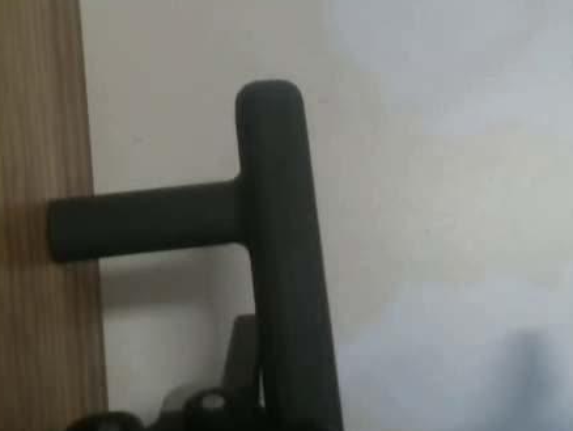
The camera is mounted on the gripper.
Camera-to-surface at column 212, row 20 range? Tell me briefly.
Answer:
Maybe 24 cm.
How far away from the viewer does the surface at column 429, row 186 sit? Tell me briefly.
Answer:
Approximately 23 cm.
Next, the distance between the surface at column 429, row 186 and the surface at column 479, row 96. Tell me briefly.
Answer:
I get 3 cm.
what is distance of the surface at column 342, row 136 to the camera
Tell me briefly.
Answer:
Around 23 cm.
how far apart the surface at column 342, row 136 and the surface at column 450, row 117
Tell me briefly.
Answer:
Just about 3 cm.
